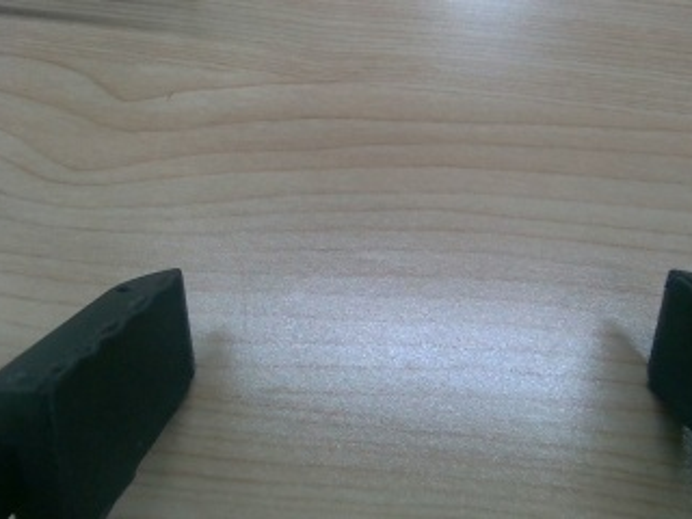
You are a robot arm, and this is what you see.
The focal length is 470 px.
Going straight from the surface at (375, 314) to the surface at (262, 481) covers four centimetres.
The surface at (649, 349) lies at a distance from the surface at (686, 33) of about eleven centimetres.
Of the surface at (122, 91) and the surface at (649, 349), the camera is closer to the surface at (649, 349).
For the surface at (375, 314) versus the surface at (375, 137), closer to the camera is the surface at (375, 314).
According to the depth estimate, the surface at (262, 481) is nine centimetres from the camera.
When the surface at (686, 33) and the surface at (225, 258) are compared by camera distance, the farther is the surface at (686, 33).
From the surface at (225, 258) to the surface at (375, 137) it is five centimetres.
